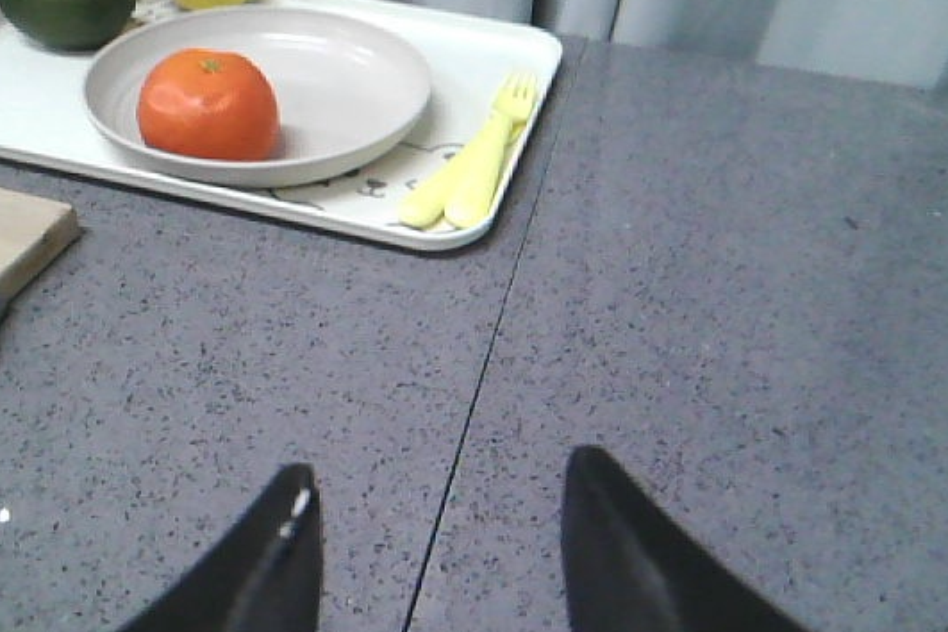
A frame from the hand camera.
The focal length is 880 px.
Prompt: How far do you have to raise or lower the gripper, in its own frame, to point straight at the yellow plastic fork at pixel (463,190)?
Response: 4.6 cm down.

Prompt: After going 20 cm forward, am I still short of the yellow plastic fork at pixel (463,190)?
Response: Yes.

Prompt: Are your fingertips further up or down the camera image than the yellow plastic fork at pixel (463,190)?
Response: Down.

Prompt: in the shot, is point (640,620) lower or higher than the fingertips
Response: Lower.

